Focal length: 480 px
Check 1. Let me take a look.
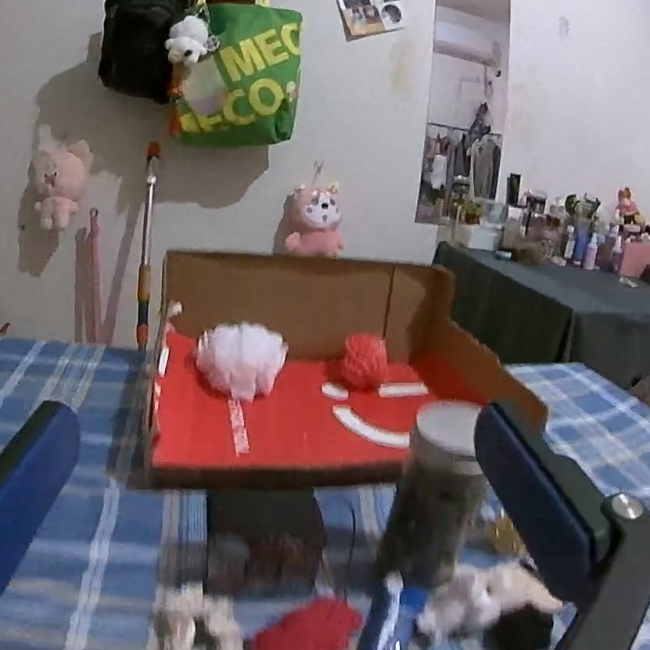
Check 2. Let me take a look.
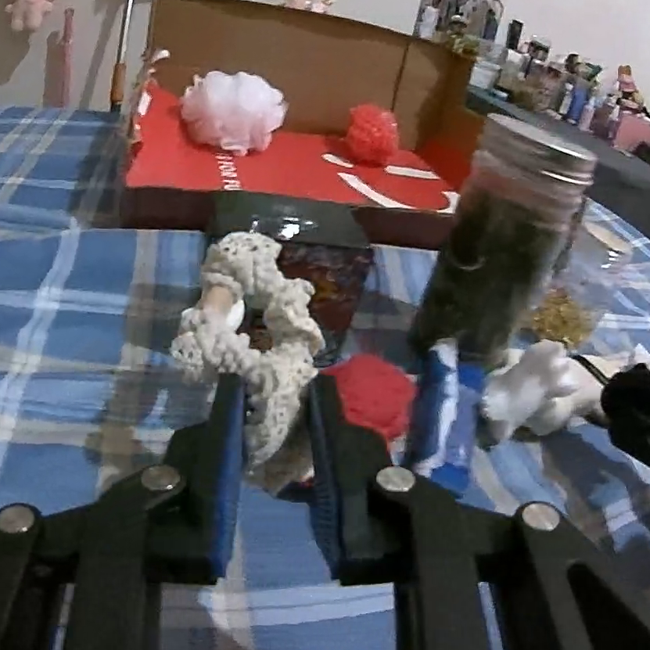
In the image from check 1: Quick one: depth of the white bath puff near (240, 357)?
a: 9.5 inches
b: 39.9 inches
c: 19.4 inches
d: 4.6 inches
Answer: c: 19.4 inches
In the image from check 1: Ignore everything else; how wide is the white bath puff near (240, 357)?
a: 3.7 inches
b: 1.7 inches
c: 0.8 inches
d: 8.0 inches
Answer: a: 3.7 inches
